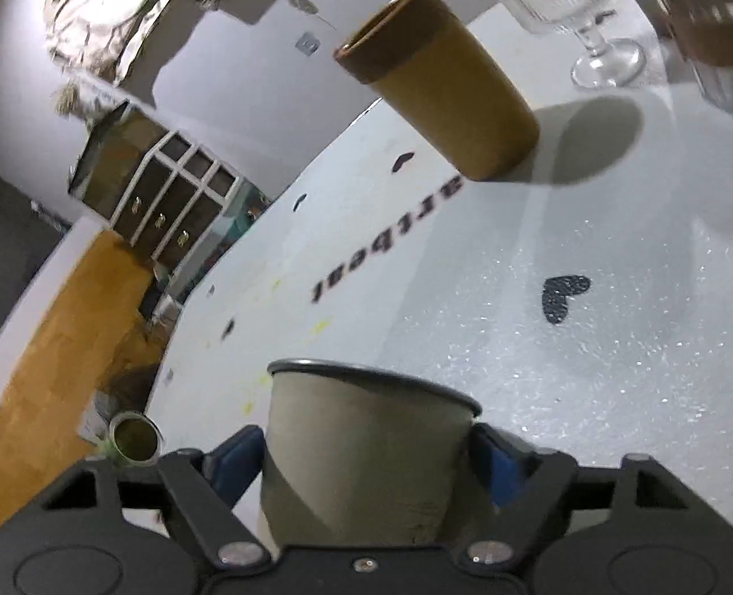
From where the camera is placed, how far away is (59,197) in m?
1.332

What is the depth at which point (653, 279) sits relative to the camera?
138 mm

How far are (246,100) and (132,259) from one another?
0.785 metres

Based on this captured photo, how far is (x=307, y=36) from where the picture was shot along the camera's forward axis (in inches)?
39.81

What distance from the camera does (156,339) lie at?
1.323 meters

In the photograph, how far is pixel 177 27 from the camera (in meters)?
0.957

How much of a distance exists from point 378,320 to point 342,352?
1.32 inches

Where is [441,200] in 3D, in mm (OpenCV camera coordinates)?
(53, -69, 291)

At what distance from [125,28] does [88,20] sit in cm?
15.1

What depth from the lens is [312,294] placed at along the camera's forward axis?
36.7 centimetres

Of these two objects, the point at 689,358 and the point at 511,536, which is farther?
the point at 689,358

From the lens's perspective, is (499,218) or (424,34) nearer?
(424,34)

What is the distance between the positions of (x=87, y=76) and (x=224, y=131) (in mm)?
538

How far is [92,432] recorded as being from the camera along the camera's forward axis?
103.6 cm

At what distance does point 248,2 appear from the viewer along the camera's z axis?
0.927m

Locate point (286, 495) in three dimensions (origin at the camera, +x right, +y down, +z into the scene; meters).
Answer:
(-0.022, 0.054, 0.105)

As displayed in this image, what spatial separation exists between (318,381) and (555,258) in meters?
0.132

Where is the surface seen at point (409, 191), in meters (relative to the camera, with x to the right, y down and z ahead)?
(0.035, -0.087, 0.337)

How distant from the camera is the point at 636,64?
20.0cm

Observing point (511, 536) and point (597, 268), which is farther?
point (597, 268)

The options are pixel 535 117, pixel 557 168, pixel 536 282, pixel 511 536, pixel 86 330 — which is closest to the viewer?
pixel 511 536

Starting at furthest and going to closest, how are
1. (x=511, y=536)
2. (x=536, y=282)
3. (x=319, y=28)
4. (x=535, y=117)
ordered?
(x=319, y=28)
(x=535, y=117)
(x=536, y=282)
(x=511, y=536)

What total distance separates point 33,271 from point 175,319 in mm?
627
